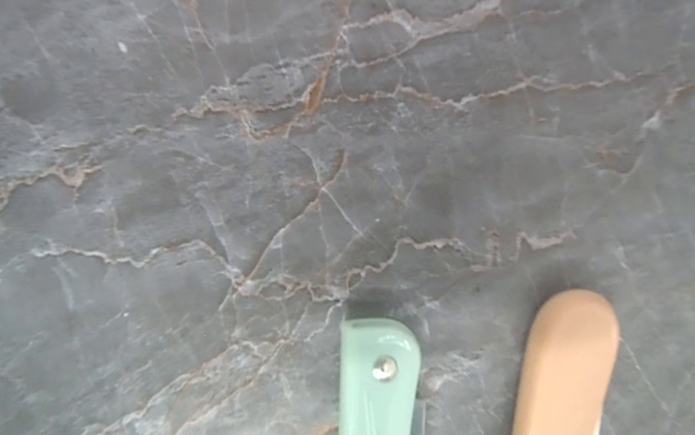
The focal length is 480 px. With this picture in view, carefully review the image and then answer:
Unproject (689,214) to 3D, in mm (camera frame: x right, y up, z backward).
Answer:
(98, 1, -137)

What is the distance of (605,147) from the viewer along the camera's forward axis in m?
0.135

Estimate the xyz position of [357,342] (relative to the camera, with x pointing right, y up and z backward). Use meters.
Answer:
(0.003, -0.031, -0.131)

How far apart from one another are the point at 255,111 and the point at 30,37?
2.44 inches

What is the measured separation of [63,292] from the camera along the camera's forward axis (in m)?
0.133

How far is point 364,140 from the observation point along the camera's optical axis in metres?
0.132

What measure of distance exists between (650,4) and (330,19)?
8.8 centimetres

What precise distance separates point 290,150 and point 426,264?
0.048m

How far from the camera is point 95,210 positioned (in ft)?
0.431

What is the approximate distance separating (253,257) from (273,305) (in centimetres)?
1.4

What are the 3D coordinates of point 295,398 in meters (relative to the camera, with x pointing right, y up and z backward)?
(-0.015, -0.048, -0.139)

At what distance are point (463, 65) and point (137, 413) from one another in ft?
0.424

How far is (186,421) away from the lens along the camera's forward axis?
138mm

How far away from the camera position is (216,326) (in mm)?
136

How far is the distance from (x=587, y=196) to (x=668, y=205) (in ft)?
0.077

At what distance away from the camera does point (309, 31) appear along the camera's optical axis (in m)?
0.129

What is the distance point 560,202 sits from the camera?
0.136 meters

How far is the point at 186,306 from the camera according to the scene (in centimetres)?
13.5
